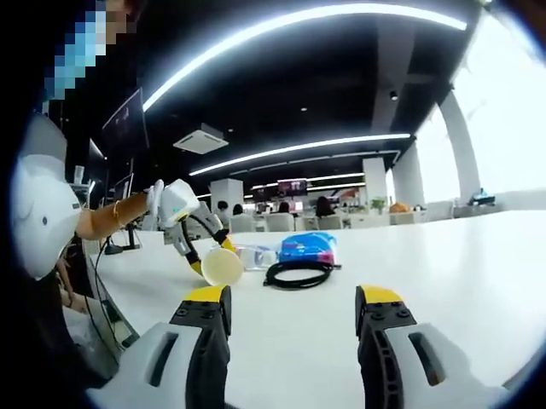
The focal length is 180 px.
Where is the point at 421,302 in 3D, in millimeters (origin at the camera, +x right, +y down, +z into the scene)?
(170, 124, 163)

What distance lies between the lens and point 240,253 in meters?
0.407

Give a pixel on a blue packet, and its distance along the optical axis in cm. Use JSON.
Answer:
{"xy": [307, 246], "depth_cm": 43.9}

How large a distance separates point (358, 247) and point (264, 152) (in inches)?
172.31

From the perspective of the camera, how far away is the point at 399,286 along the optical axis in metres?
0.228

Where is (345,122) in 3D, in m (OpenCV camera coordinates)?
(1.269, -1.909, 3.621)

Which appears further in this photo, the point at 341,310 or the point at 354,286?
the point at 354,286

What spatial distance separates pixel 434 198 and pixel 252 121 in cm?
429.5

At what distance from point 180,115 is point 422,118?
5220 millimetres

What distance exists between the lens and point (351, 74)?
7.122 ft

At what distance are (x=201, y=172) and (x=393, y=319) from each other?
5.803 metres

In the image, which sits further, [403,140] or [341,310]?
[403,140]

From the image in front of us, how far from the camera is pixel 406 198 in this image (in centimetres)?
446.1

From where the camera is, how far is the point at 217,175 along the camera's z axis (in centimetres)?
538.0

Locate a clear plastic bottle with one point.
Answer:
(256, 256)

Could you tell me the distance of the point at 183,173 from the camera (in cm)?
511.5

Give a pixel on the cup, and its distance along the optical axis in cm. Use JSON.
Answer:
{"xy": [222, 266], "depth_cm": 29.7}

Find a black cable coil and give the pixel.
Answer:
(299, 273)

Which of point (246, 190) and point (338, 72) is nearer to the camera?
point (338, 72)

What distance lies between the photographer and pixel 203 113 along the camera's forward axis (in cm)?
283.5

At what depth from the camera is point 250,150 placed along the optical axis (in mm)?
4635
